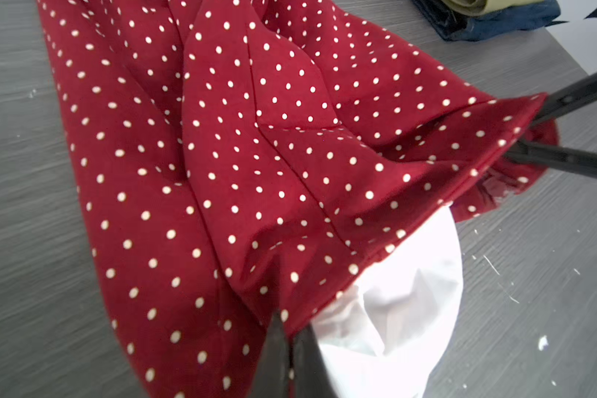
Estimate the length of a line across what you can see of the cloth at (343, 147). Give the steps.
Real span ≈ 22.6 cm
Opposite edges: (80, 204), (541, 105)
Span in pixels = √((541 - 80)² + (204 - 105)²) = 472 px
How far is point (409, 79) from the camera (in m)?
0.155
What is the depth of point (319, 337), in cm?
8.6
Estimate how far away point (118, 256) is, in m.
0.107
